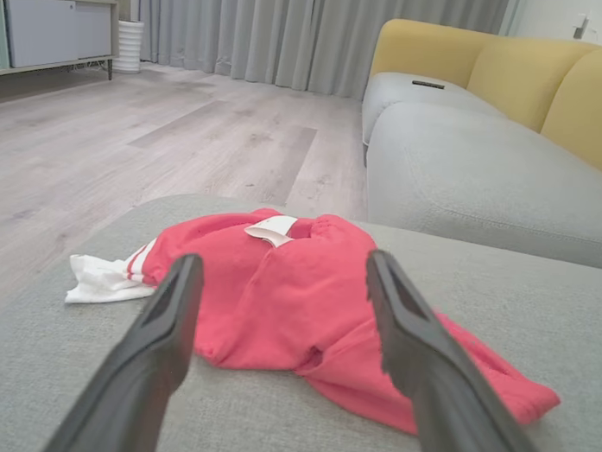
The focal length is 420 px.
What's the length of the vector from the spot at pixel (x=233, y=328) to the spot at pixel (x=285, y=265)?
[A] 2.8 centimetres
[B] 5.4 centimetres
B
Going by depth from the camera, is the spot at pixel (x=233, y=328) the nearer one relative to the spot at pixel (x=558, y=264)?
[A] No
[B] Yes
B
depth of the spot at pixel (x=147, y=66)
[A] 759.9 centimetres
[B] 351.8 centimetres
B
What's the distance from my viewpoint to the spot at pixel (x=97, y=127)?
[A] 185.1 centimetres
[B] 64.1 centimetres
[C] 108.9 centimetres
A
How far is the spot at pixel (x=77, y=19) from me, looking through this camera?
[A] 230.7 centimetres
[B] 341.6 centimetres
A
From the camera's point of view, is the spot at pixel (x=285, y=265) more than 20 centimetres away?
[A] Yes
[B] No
A
